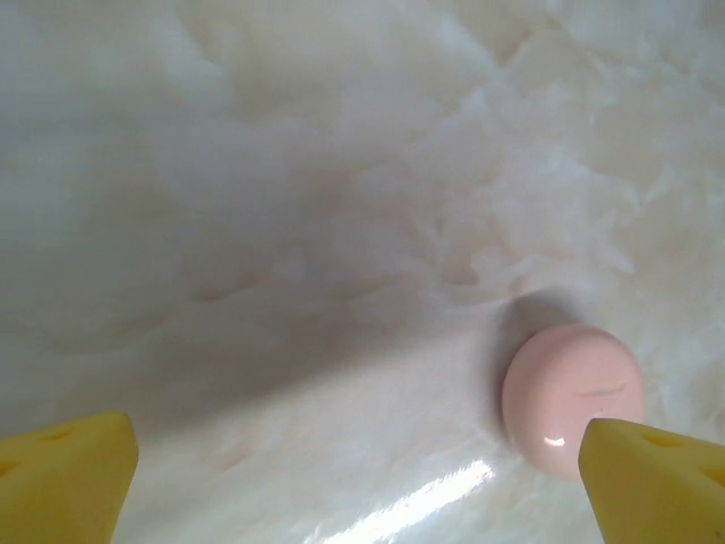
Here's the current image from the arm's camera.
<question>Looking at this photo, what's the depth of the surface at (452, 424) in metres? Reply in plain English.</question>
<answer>Estimated at 0.141 meters.</answer>
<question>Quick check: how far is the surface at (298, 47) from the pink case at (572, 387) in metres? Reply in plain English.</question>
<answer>Approximately 0.129 meters.</answer>
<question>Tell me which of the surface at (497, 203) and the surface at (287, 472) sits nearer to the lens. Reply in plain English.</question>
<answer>The surface at (287, 472) is the nearer one.</answer>
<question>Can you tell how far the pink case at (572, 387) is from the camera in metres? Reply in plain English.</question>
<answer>The depth is 0.134 meters.</answer>
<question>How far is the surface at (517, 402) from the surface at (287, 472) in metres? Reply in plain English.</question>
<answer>About 0.073 meters apart.</answer>
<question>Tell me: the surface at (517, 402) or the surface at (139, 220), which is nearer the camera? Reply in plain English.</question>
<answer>Should be the surface at (139, 220).</answer>
